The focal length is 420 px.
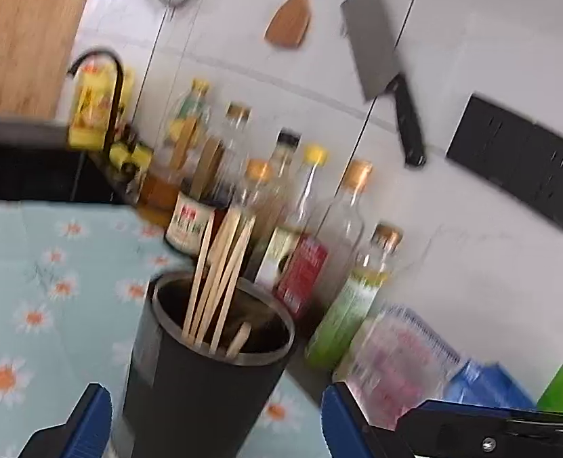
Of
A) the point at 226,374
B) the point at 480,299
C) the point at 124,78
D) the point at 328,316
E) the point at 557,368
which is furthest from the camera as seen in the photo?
the point at 124,78

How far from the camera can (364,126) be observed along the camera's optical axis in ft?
1.859

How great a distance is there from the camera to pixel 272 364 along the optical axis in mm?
242

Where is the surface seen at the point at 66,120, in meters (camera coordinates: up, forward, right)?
(0.317, 1.024, -0.577)

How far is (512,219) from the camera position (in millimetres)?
413

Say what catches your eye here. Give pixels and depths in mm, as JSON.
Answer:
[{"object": "daisy cloth", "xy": [1, 320], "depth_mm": 368}, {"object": "black cup", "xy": [201, 385], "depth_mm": 230}]

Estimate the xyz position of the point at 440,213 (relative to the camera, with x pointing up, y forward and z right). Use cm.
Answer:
(2.3, 48.1, 19.2)

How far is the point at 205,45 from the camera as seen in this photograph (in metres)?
0.881

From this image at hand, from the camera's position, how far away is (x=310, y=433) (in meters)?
0.409

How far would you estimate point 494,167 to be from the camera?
0.424m

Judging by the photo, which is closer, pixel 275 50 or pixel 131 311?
pixel 131 311

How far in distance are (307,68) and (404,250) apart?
336 mm

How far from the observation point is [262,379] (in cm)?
24.5

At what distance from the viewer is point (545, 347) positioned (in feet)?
1.214

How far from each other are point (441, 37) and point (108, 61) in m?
0.854

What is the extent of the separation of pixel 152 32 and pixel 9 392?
105.3 centimetres

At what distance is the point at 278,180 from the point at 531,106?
0.354m
